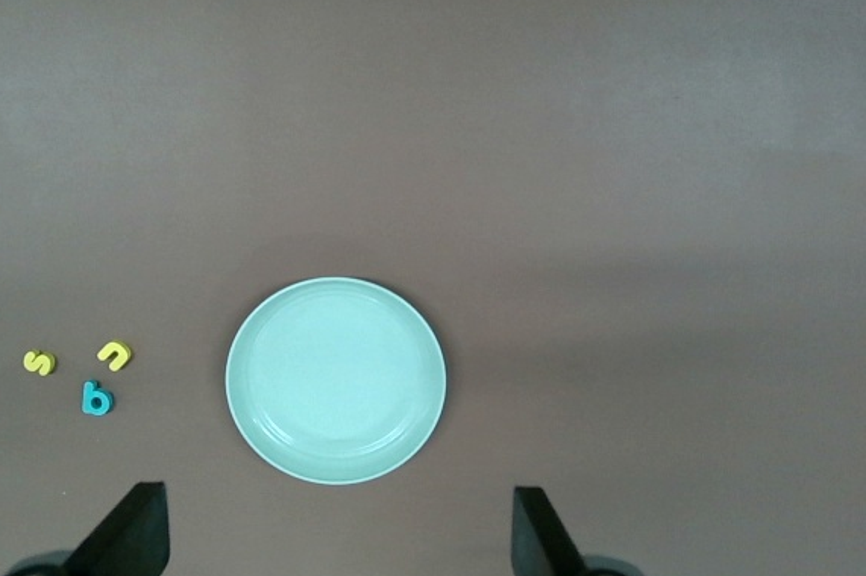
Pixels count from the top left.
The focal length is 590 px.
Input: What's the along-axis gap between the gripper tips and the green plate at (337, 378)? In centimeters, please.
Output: 38.1 centimeters more.
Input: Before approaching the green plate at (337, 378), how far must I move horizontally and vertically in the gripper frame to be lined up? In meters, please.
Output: Go 0.030 meters left and 0.071 meters down.
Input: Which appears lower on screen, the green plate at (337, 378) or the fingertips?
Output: The fingertips are lower in the picture.
